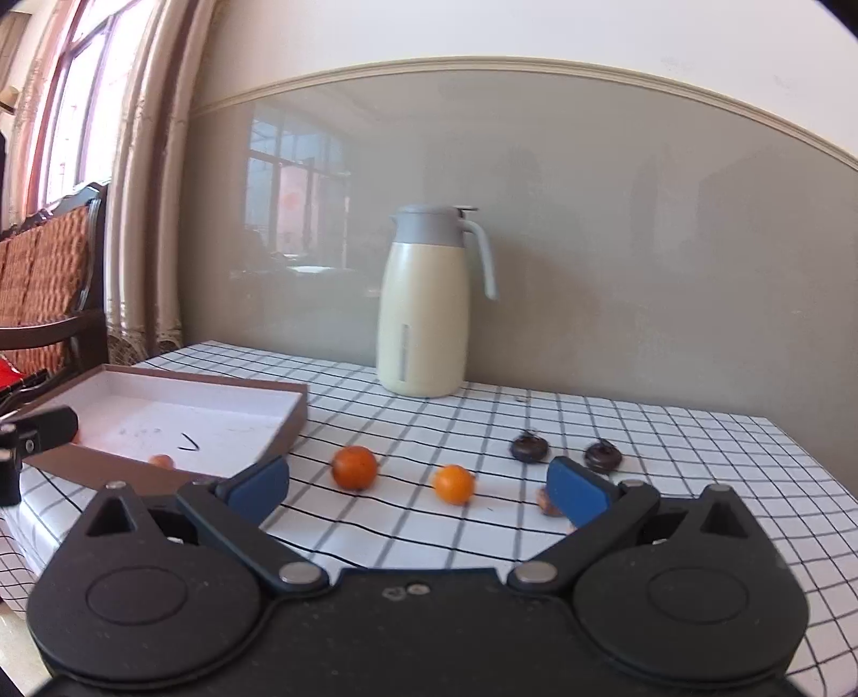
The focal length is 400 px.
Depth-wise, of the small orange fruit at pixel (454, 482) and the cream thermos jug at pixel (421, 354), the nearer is the small orange fruit.
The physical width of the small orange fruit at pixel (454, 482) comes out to 35 millimetres.
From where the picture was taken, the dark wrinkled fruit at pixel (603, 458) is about 380 millimetres away.
